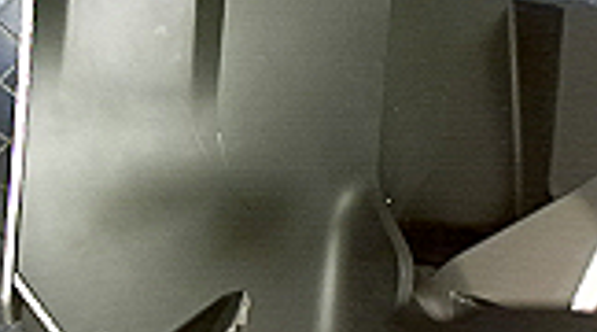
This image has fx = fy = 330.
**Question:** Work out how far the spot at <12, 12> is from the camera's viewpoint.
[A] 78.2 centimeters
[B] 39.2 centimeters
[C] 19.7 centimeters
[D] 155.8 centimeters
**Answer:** [B]

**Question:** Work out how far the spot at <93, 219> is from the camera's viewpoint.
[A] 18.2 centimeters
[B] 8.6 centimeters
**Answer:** [A]

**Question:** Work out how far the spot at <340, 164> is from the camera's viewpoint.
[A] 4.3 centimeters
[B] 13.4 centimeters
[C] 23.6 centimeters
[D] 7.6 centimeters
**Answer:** [C]

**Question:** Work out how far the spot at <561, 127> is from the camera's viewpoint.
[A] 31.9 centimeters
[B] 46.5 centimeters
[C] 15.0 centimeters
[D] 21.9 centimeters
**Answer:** [A]

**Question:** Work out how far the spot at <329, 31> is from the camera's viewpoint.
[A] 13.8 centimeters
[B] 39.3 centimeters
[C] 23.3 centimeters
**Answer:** [C]

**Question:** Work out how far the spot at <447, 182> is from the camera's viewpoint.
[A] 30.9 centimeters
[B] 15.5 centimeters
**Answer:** [A]

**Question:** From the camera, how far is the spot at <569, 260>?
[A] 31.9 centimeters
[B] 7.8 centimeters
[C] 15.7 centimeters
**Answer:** [C]

